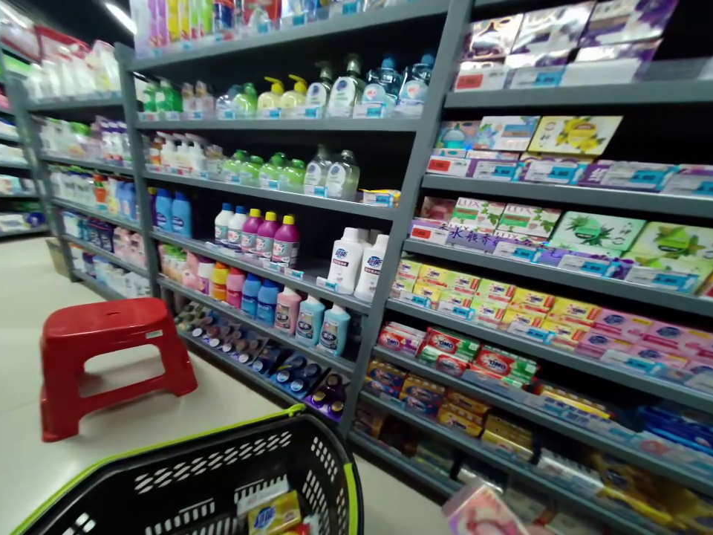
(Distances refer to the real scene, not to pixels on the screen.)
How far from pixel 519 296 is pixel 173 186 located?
58.74 inches

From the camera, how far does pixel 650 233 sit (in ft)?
0.962

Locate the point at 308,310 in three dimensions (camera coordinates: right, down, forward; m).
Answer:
(-0.149, 0.187, 0.782)

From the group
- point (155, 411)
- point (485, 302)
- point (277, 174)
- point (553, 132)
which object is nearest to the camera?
point (553, 132)

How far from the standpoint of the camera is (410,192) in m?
0.460

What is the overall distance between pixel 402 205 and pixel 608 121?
345 mm

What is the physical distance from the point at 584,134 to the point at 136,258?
1830 millimetres

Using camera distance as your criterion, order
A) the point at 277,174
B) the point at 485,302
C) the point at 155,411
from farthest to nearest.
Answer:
the point at 155,411 > the point at 277,174 > the point at 485,302

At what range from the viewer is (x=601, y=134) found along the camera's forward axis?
0.294m

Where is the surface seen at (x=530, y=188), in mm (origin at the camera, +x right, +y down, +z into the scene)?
(306, -184, 368)

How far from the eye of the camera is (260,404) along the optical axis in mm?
1058

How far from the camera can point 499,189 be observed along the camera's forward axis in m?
0.392

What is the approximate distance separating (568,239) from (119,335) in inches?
53.12

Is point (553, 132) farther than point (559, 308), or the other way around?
point (559, 308)

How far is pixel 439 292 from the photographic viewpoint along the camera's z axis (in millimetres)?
514

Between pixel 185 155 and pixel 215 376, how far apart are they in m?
1.202

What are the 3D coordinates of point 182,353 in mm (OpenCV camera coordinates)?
(-716, 480, 1094)

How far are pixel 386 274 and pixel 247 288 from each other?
0.608 metres

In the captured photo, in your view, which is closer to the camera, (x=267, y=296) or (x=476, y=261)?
(x=476, y=261)

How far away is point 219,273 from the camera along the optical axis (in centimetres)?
101.5

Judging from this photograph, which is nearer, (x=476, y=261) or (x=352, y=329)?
(x=476, y=261)

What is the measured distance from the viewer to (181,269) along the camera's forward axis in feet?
3.847

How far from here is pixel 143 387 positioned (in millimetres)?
1037
